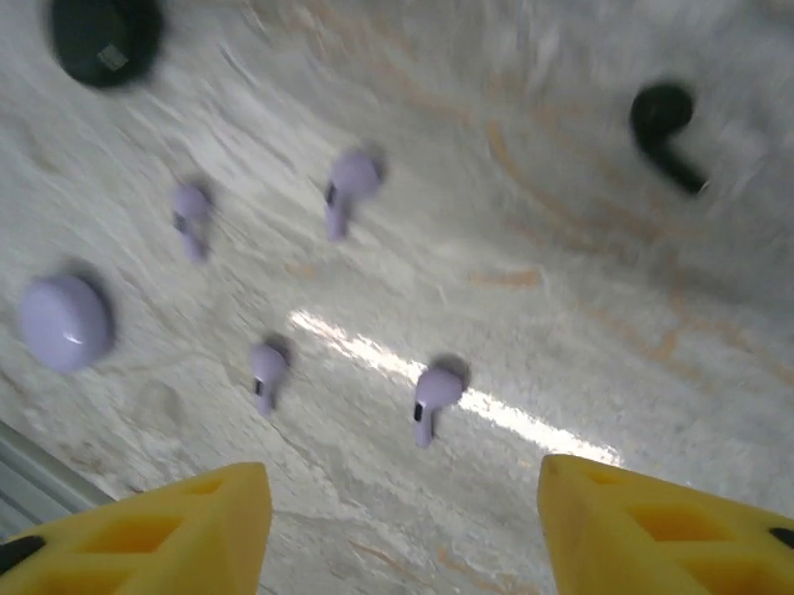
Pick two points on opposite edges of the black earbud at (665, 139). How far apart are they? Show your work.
True size: about 2.6 cm
Edges: (657, 83), (671, 180)
Size in the image = sqrt((671 - 657)^2 + (180 - 83)^2) = 98 px
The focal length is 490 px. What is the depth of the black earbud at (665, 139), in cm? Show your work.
Distance = focal length * true size / size in the image = 490 * 2.6 / 98 = 13.0 cm
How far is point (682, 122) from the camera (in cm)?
12.9
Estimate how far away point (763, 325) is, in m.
0.136
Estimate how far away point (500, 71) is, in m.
0.149
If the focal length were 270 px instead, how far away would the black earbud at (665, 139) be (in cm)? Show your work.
Distance = focal length * true size / size in the image = 270 * 2.6 / 98 = 7.2 cm
